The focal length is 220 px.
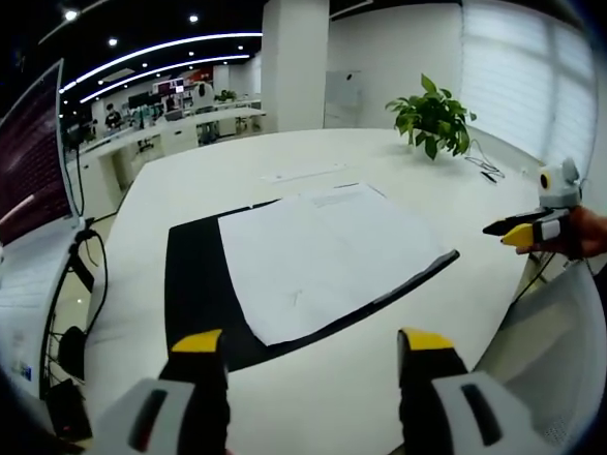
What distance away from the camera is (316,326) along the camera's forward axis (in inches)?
9.33

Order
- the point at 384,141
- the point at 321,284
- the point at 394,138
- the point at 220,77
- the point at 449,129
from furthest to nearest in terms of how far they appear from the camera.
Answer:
the point at 220,77 → the point at 394,138 → the point at 384,141 → the point at 449,129 → the point at 321,284

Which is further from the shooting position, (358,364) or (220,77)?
(220,77)

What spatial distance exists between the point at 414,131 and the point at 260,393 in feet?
3.23

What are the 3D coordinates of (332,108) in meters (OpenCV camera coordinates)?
(0.493, -2.116, 3.423)

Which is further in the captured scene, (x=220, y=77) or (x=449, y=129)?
(x=220, y=77)

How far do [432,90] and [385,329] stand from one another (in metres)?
0.99

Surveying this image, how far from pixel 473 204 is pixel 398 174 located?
10.43 inches

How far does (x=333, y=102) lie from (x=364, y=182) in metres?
3.32

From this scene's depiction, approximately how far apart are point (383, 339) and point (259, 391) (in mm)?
153

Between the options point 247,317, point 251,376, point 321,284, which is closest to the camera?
point 251,376

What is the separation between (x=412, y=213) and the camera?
0.45 meters

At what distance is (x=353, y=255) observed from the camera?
33.0cm

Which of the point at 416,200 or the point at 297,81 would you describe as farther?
the point at 297,81

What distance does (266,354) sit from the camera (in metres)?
0.21

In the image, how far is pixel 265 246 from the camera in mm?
354

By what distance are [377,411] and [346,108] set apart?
374.4 cm

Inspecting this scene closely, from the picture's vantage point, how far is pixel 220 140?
4.24m

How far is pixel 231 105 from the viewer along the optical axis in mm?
4302

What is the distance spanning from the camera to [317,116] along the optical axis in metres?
2.91

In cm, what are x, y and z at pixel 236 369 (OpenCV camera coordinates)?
(-7.5, 15.4, 19.3)

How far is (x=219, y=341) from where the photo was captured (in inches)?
3.51

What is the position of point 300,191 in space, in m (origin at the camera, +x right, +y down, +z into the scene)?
(-0.008, -0.086, 0.522)
